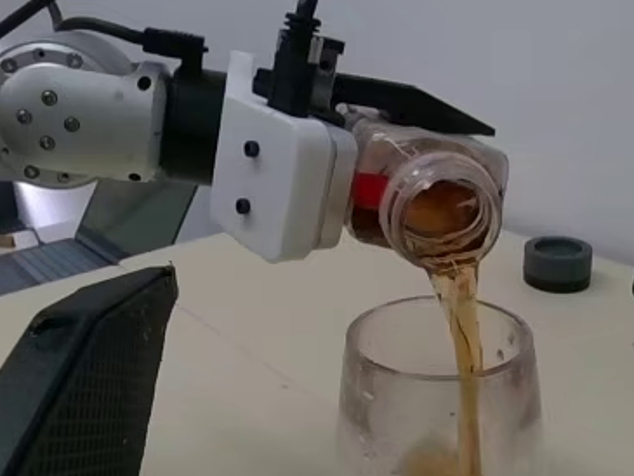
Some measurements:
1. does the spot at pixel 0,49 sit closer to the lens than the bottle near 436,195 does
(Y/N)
N
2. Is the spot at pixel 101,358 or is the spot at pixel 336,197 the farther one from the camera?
the spot at pixel 336,197
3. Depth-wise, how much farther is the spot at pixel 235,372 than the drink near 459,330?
11.7 in
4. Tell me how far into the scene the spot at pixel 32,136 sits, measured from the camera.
10.1 in
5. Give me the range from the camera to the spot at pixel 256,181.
8.8 in
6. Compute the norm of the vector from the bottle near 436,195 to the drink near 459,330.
1.7 in
